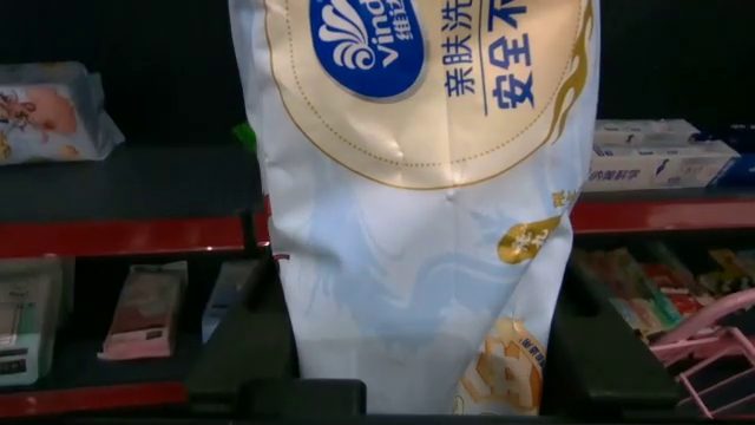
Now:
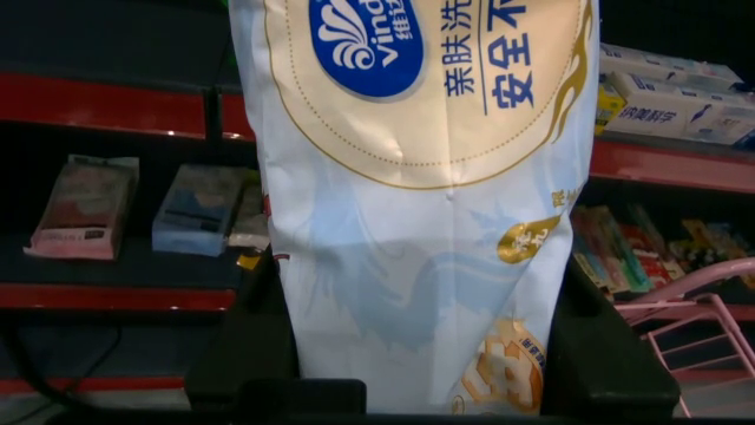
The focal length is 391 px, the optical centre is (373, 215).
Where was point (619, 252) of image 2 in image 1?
[646, 292]
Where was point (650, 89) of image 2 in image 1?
[609, 155]
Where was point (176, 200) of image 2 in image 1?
[220, 294]
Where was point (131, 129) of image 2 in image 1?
[186, 249]
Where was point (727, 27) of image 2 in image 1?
[688, 78]
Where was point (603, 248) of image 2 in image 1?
[628, 290]
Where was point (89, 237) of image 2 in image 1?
[149, 338]
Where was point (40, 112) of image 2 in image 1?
[120, 246]
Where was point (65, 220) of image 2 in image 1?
[130, 324]
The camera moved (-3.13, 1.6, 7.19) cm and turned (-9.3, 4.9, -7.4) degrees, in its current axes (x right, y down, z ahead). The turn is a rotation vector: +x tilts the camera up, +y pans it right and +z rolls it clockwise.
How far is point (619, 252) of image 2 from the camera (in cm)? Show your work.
Same point in image 1: (646, 292)
Lens distortion: small
Corrected for the turn = (646, 292) rotated by (9.3, -4.9, 7.4) degrees = (586, 255)
Disparity in x = 586 - 619 = -33 px
Pixels from centre = 586 - 373 = 213 px
Depth = (focal length * move right - pixels from centre * move ahead) / disparity = (391 * (-3.13) - 213 * 7.19) / (-33) = (-1223.83 - 1531.47) / (-33) = -2755.3 / (-33) = 83.5 cm
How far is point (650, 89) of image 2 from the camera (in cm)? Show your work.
Same point in image 1: (609, 155)
Lens distortion: small
Corrected for the turn = (609, 155) rotated by (9.3, -4.9, 7.4) degrees = (582, 121)
Disparity in x = 582 - 650 = -68 px
Pixels from centre = 582 - 373 = 209 px
Depth = (focal length * move right - pixels from centre * move ahead) / disparity = (391 * (-3.13) - 209 * 7.19) / (-68) = (-1223.83 - 1502.71) / (-68) = -2726.54 / (-68) = 40.1 cm
